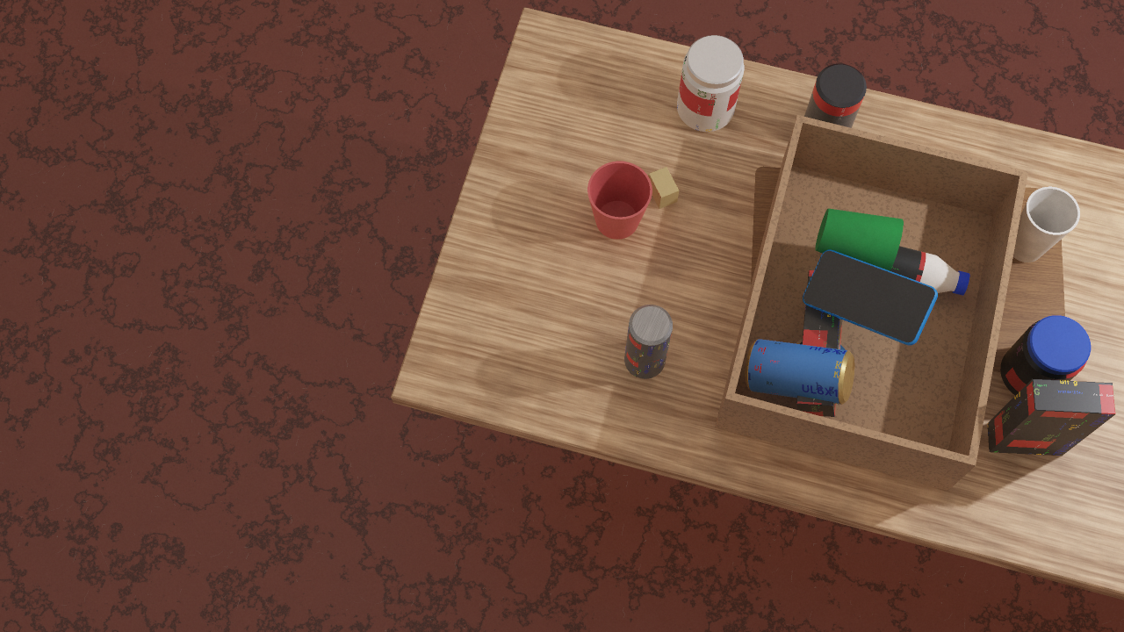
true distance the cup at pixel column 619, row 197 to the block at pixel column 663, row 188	0.2 feet
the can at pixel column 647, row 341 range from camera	5.3 feet
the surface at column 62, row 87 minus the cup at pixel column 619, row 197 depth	3.0 feet
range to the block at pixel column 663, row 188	5.9 feet
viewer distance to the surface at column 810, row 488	5.6 feet
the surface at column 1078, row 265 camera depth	5.9 feet
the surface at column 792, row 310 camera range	5.8 feet
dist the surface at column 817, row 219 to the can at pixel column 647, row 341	1.2 feet
